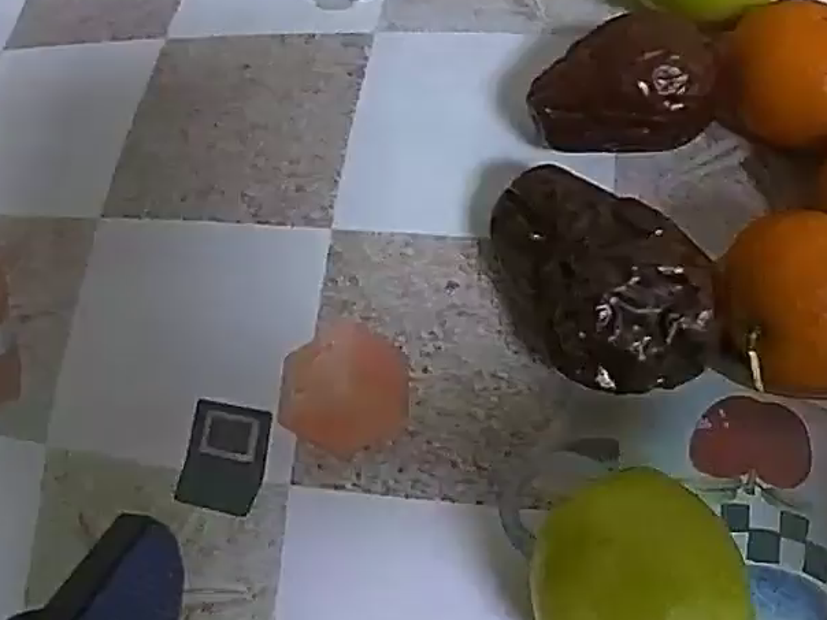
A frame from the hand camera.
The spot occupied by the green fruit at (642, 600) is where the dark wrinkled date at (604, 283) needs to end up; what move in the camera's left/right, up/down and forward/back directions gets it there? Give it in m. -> 0.005 meters to the right; 0.053 meters down; 0.023 meters back.
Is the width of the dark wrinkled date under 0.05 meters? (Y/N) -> Y.
